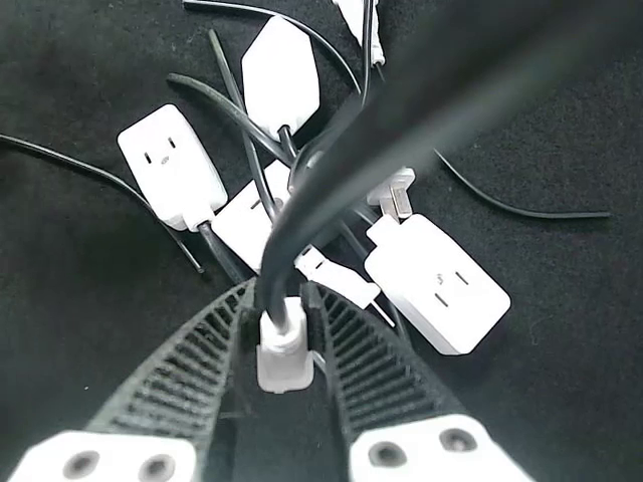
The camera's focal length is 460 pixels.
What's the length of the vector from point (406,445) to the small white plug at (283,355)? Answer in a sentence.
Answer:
My estimate is 4.9 centimetres.
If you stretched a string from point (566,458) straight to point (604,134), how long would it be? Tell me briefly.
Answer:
Looks like 13.4 centimetres.
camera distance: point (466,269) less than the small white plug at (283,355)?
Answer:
no
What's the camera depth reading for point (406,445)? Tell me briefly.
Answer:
Approximately 7.6 centimetres.
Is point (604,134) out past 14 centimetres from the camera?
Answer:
yes
